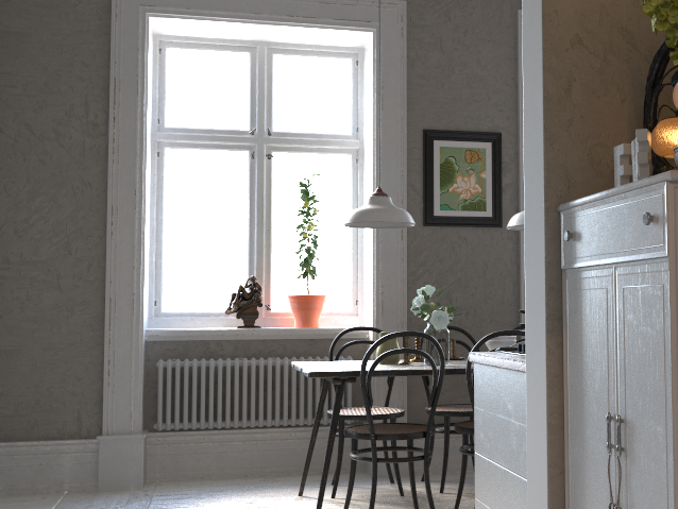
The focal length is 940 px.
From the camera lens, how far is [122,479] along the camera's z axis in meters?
5.55

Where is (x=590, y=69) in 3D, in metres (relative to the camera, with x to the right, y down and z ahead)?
(0.70, -0.51, 2.55)

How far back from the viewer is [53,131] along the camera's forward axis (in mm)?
5677

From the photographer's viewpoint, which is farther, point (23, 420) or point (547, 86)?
point (23, 420)

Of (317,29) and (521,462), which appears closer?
(521,462)

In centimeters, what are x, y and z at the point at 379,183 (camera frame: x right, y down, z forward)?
(26, -44, 588)

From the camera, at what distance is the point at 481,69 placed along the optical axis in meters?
6.03

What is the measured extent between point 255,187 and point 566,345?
156 inches

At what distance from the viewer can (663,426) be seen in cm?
190

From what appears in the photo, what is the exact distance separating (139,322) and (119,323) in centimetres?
11

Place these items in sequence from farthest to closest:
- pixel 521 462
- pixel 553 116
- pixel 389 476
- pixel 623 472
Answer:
pixel 389 476, pixel 521 462, pixel 553 116, pixel 623 472

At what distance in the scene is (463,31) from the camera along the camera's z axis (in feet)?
19.8

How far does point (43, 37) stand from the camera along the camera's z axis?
570 cm

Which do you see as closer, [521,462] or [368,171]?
[521,462]

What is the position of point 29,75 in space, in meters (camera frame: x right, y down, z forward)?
(-1.77, -1.03, 5.68)

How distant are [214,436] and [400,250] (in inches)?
62.7

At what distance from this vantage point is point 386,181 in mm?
5877

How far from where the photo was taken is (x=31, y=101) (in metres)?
5.67

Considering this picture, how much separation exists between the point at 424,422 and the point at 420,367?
1.25 metres

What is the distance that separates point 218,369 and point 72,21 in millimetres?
2212

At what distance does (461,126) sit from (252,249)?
1558 millimetres

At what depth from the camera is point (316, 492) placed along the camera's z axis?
209 inches

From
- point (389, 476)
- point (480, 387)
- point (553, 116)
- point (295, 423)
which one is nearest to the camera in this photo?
point (553, 116)
